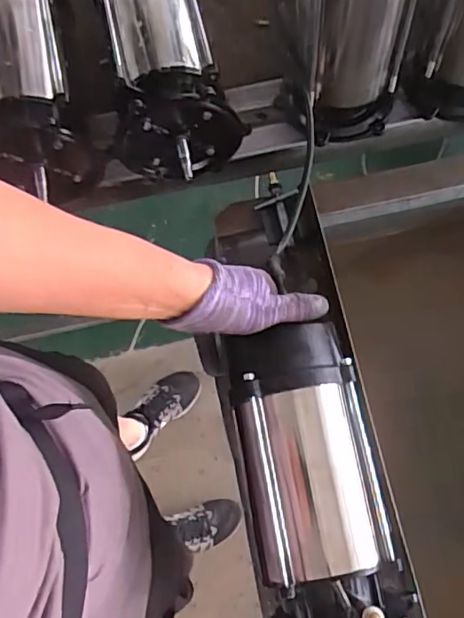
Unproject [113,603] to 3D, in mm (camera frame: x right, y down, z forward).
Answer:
(-99, 257, 447)

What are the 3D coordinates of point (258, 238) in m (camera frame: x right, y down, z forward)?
(0.040, -0.083, 0.674)

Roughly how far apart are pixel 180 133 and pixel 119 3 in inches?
6.54

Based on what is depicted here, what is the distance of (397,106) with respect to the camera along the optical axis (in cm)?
68.6

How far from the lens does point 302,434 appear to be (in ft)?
1.532

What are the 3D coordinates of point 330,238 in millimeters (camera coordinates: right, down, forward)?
(142, -90, 730)

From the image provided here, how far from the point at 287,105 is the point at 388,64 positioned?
0.145 m

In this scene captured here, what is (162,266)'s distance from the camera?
0.433 metres

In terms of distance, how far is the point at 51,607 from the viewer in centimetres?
33.1

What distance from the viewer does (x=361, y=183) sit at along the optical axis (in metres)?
0.663

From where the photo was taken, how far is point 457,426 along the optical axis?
76.5 centimetres

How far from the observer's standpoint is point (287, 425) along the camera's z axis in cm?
47.4

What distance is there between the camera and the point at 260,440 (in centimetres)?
48.5

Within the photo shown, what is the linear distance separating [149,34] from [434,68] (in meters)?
0.329

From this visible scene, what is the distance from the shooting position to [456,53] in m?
0.610

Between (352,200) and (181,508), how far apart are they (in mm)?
977
